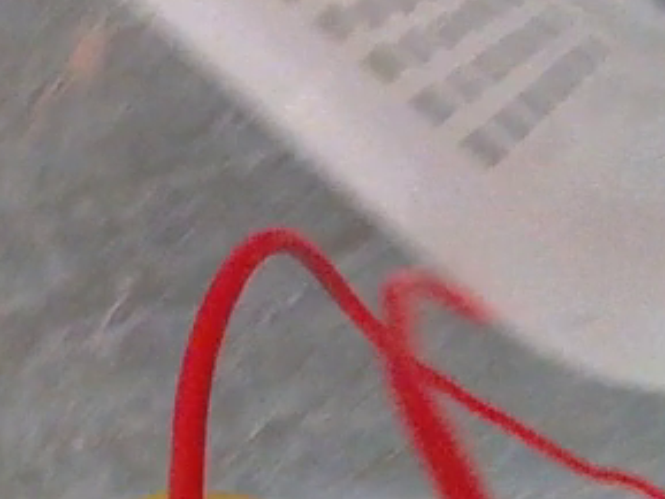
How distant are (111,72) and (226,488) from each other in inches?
5.27

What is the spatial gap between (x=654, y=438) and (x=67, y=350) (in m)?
0.18

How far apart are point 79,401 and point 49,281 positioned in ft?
0.14

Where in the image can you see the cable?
(194, 419)

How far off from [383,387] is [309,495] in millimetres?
44

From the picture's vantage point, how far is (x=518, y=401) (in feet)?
0.81

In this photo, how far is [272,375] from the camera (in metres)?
0.27

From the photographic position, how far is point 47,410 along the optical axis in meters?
0.30

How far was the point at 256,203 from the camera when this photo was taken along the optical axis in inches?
10.17

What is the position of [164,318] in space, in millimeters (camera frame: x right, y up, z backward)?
(-53, -21, -278)

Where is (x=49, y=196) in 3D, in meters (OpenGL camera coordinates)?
(-0.091, 0.017, -0.281)

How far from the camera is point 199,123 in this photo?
0.847ft

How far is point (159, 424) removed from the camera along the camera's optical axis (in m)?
0.29

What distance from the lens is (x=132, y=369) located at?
286 millimetres

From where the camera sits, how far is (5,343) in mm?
300
